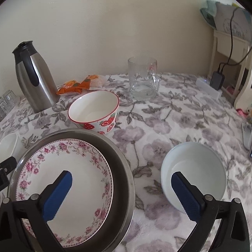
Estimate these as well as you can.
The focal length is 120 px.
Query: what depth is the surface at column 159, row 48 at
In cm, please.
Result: 44.3 centimeters
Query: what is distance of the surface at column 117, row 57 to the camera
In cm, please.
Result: 47.1 centimeters
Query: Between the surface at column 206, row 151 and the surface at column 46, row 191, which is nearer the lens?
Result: the surface at column 46, row 191
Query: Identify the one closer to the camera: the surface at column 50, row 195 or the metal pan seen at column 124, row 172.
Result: the surface at column 50, row 195
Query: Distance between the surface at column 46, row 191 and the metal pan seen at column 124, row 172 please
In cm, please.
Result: 9.9 centimeters
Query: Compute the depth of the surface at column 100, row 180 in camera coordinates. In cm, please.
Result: 15.8 centimeters
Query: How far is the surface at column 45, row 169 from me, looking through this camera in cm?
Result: 17.7 centimeters
